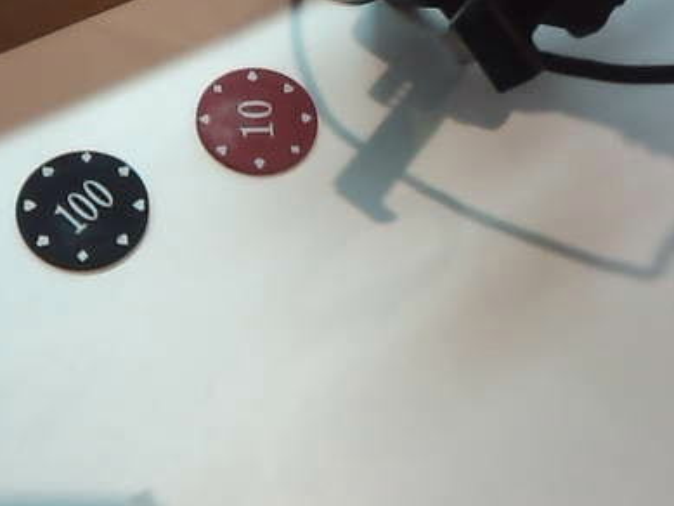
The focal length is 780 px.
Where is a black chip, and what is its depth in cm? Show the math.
Pixel: (82, 207)
Opposite edges: (16, 210), (148, 210)
Apparent span = 148 - 16 = 132 px
True span ≈ 3.8 cm
Distance = focal length · true span / apparent span = 780 · 3.8 / 132 = 22.5 cm
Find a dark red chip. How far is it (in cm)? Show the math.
Pixel: (255, 115)
Opposite edges: (198, 121), (317, 121)
Apparent span = 317 - 198 = 119 px
True span ≈ 3.8 cm
Distance = focal length · true span / apparent span = 780 · 3.8 / 119 = 24.9 cm
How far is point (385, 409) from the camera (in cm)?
21.2
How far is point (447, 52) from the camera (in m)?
0.265
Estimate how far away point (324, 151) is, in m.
0.245
